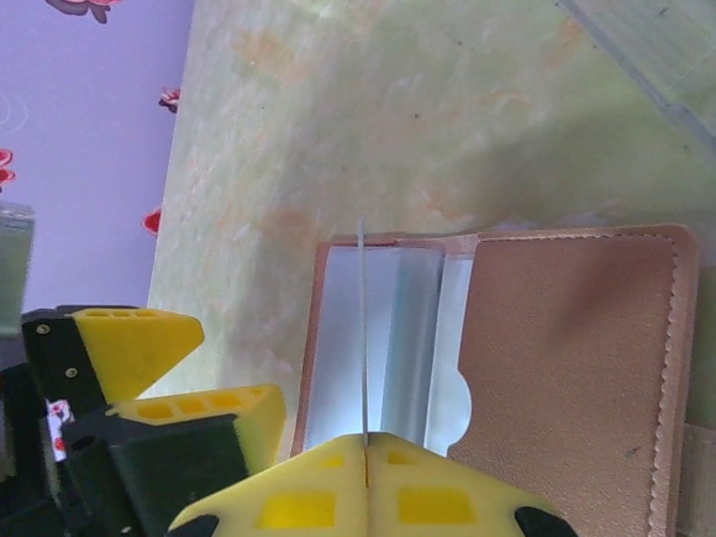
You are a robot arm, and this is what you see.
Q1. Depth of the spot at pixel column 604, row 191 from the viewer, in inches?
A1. 4.8 inches

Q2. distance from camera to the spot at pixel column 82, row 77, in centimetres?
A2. 61.6 centimetres

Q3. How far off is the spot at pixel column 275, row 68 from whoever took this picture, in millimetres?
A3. 333 millimetres

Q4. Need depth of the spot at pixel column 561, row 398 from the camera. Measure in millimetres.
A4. 114 millimetres

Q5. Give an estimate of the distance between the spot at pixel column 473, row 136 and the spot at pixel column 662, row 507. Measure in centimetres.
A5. 11.8 centimetres

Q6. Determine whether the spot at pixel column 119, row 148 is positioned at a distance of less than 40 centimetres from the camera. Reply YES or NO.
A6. NO

